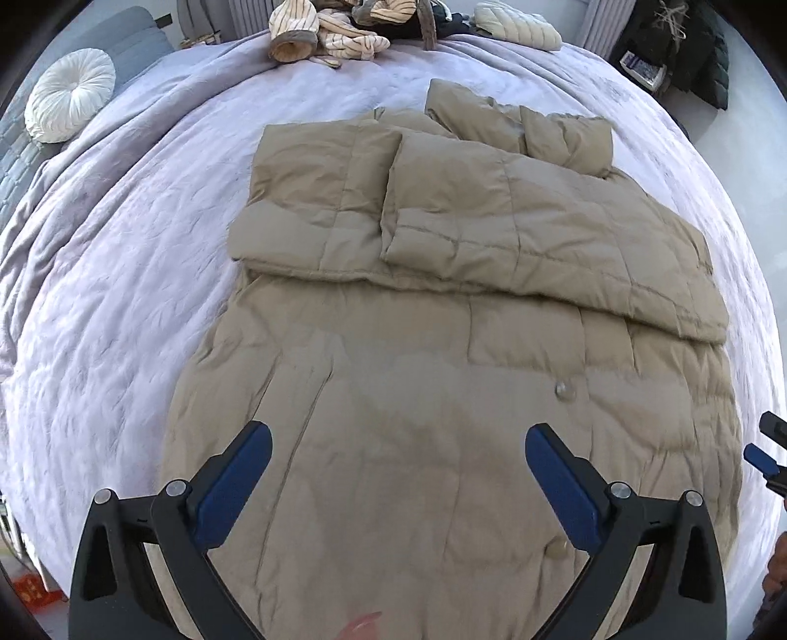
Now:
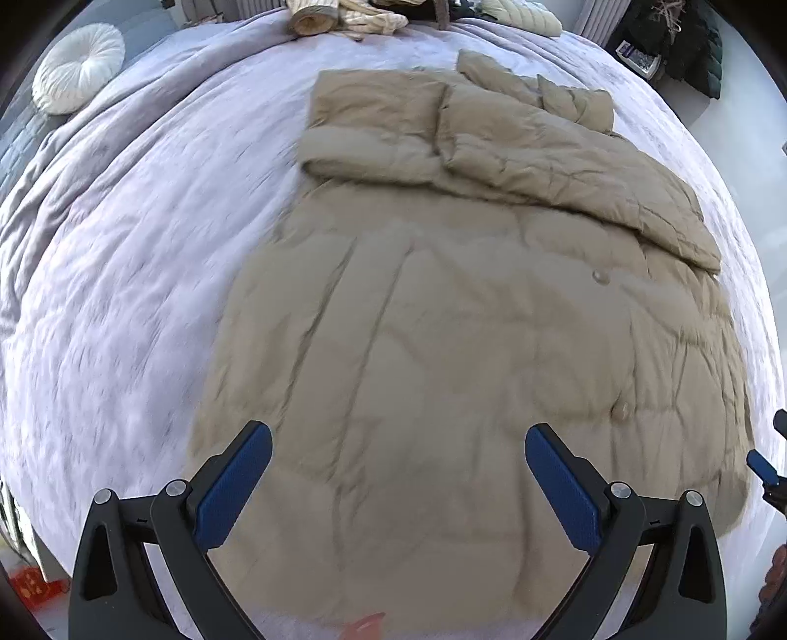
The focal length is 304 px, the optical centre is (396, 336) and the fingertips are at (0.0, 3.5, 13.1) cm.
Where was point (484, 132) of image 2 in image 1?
[437, 201]
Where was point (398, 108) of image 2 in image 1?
[340, 174]
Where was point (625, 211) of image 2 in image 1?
[613, 296]
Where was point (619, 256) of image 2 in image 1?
[596, 353]
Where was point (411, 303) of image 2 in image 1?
[322, 443]
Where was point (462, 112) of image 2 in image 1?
[411, 178]
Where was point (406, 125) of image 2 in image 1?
[348, 197]
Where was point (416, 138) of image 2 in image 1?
[357, 215]
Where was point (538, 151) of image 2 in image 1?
[507, 219]
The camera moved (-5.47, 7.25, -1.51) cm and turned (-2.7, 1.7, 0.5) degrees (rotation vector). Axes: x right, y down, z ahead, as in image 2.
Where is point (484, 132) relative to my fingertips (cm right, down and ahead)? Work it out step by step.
Same point in image 1: (437, 201)
Lens distortion: too large to triangulate
Depth ~ 22.0 cm
Right of the camera ~ 7.9 cm
Down from the camera ~ -18.3 cm
From the fingertips = (right, down, depth) - fingertips = (7.9, -18.3, 22.0) - (0.0, 3.5, 13.1) = (7.9, -21.8, 8.9) cm
Between the fingers? no
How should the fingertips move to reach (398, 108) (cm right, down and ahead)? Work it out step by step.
Same point in image 1: (340, 174)
Lens distortion: too large to triangulate
Depth ~ 22.9 cm
Right of the camera ~ 0.2 cm
Down from the camera ~ -21.6 cm
From the fingertips = (right, down, depth) - fingertips = (0.2, -21.6, 22.9) - (0.0, 3.5, 13.1) = (0.2, -25.1, 9.8) cm
Between the fingers? no
